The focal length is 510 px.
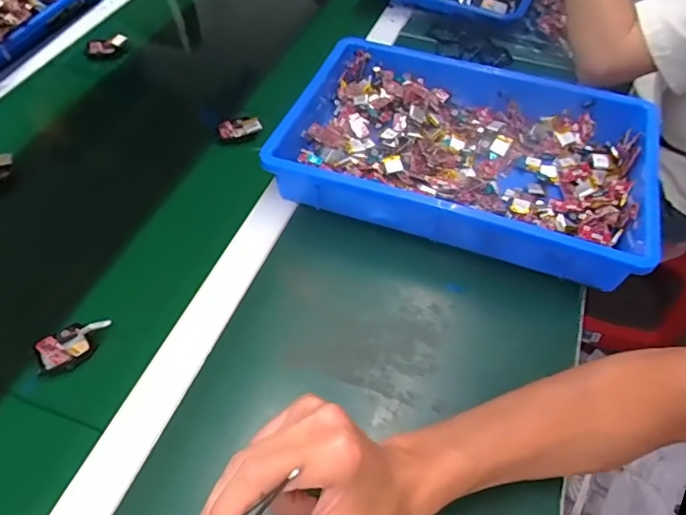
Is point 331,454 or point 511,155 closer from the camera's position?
point 331,454

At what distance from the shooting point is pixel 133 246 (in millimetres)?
777

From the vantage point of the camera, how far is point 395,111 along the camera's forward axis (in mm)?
614

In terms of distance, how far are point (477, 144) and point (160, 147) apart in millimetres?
885

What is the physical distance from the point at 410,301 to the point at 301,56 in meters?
0.890

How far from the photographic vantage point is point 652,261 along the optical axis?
1.422 feet

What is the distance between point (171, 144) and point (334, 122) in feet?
2.495

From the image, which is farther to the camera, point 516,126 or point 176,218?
point 176,218

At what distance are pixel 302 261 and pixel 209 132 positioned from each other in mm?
863

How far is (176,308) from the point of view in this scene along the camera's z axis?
0.820 m

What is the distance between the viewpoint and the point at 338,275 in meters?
0.491

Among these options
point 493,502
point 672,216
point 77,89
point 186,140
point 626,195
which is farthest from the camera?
point 186,140

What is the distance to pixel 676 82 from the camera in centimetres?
63.9

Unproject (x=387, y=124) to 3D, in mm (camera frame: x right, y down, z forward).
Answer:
(53, -159, 615)

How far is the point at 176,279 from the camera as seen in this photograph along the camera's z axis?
805 mm

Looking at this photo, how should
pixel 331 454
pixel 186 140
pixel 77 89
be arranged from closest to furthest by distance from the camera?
pixel 331 454 → pixel 77 89 → pixel 186 140

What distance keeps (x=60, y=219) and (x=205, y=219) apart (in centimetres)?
67.7

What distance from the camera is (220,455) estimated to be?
1.266 ft

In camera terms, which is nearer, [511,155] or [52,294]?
[511,155]

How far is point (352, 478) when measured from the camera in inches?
10.65

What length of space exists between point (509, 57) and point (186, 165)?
2.669ft

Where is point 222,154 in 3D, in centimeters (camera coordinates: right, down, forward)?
(-16.2, -13.9, 69.1)

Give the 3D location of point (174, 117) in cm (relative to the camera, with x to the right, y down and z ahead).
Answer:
(-40.0, -33.3, 122.0)
